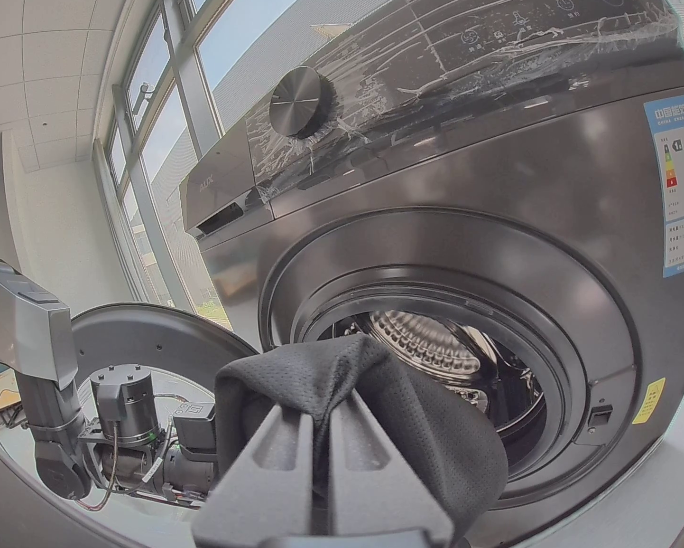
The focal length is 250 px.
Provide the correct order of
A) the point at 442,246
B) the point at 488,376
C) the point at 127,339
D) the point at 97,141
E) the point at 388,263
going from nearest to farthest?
the point at 442,246 < the point at 388,263 < the point at 127,339 < the point at 488,376 < the point at 97,141

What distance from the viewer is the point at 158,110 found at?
1.444 metres

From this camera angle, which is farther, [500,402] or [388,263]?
[500,402]

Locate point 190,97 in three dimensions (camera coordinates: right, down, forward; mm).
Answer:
(-851, -999, 1028)

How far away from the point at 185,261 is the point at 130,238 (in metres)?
1.601

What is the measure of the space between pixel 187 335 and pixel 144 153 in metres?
2.764

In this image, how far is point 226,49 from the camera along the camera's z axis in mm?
941

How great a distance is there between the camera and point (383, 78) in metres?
0.133

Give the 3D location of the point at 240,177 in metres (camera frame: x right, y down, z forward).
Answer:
(-0.107, -0.101, 0.234)

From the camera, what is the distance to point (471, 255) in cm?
16.9

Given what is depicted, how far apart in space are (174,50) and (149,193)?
65.53 inches

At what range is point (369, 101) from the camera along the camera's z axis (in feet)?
0.470

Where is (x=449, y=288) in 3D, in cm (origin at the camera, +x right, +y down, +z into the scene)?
(8.4, 1.2, 18.8)

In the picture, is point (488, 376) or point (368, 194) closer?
point (368, 194)

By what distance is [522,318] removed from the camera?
165 millimetres

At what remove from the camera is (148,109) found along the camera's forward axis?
1.431 meters

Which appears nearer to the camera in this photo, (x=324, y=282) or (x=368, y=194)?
(x=368, y=194)

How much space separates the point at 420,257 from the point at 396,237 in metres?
0.025

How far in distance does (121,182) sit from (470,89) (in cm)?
386.5

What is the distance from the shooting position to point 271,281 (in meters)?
0.290

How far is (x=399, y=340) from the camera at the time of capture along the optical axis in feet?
2.066

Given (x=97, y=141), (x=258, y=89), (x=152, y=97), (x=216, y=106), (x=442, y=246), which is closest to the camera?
(x=442, y=246)

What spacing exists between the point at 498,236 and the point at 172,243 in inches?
104.83
